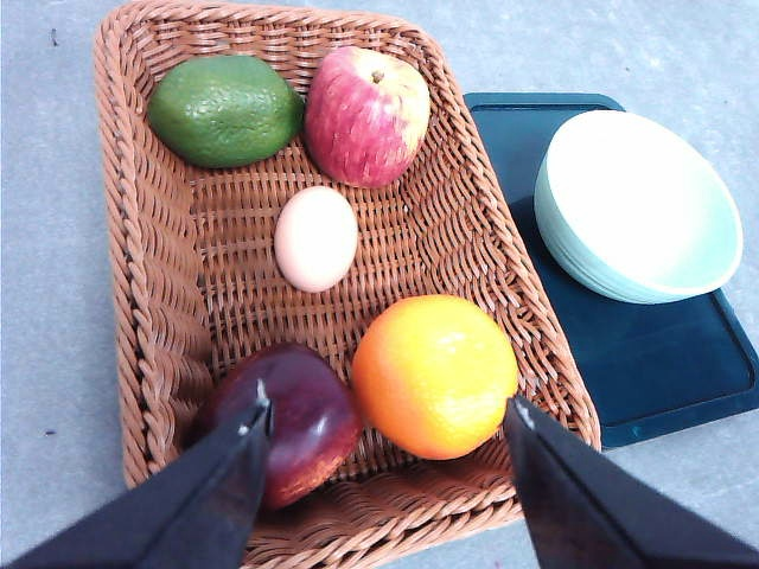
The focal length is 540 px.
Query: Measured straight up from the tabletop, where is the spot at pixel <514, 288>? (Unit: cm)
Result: Approximately 5.7 centimetres.
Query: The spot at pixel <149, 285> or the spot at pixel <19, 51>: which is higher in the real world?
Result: The spot at pixel <149, 285>.
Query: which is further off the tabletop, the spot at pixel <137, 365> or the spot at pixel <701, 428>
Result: The spot at pixel <137, 365>.
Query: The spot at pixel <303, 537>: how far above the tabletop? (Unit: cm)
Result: Approximately 5.7 centimetres.
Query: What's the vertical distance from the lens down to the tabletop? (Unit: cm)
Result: Approximately 28.3 centimetres.
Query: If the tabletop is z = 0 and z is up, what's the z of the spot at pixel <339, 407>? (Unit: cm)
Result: Approximately 6.9 centimetres.
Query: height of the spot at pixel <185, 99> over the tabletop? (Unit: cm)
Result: Approximately 6.4 centimetres.
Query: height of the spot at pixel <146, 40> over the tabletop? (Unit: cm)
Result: Approximately 5.5 centimetres.
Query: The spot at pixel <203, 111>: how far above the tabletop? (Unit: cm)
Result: Approximately 6.2 centimetres.
